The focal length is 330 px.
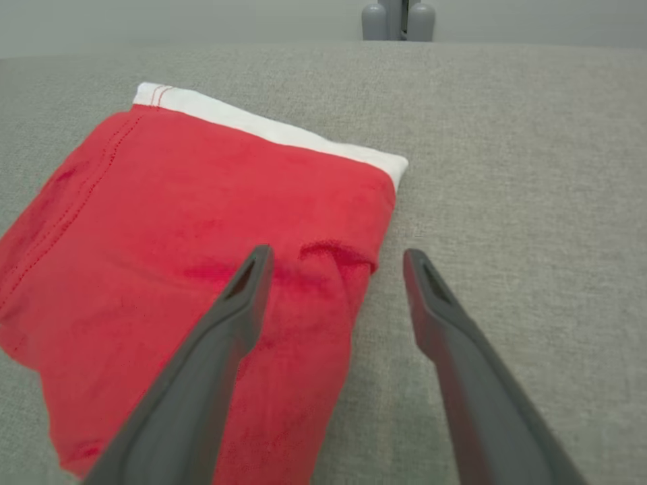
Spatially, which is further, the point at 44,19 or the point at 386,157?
the point at 44,19

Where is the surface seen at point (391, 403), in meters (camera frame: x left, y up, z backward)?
(-0.028, -0.065, -0.133)

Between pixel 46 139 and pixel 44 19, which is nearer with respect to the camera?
pixel 46 139

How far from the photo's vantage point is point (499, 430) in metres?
0.06

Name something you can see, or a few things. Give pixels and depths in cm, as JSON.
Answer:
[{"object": "red garment", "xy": [180, 223], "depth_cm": 14.3}]

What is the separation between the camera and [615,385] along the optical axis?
0.12m

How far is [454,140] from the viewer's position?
0.19m

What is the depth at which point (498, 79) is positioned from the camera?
8.41 inches

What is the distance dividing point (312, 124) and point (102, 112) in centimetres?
17.2

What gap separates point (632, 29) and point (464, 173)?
0.48 metres

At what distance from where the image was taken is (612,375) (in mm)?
122

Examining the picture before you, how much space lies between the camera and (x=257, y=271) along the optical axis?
93 mm

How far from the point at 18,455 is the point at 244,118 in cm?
19.3

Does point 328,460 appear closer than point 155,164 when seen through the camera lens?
Yes

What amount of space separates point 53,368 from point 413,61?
0.27 meters

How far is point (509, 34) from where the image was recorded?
459mm

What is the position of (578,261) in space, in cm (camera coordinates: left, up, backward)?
(-11.8, -0.9, -14.5)

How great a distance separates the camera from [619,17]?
39.6cm
